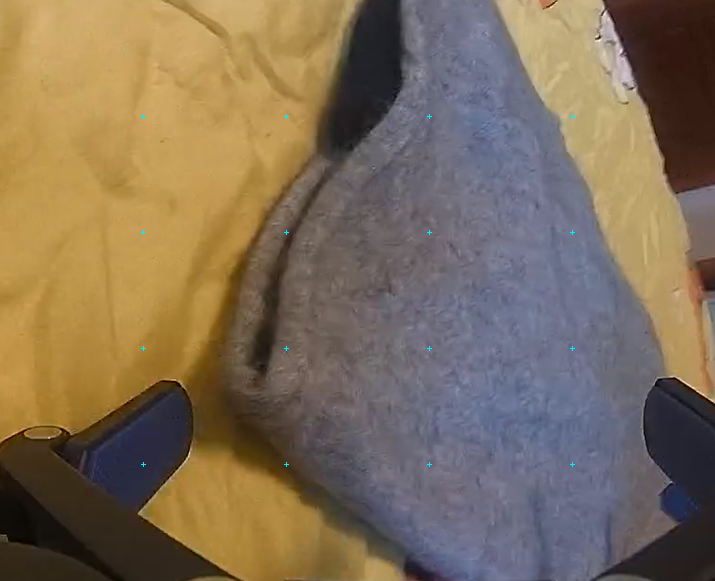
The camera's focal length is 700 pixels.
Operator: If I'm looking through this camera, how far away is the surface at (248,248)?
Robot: 6.9in
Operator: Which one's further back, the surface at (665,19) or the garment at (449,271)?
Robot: The surface at (665,19)
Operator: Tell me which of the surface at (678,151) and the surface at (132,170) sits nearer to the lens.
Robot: The surface at (132,170)
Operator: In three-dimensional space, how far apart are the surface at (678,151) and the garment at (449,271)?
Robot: 102.4in
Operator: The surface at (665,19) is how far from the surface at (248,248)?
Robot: 92.6in
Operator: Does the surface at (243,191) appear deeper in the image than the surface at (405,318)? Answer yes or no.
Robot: No
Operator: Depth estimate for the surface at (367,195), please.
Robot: 7.7in
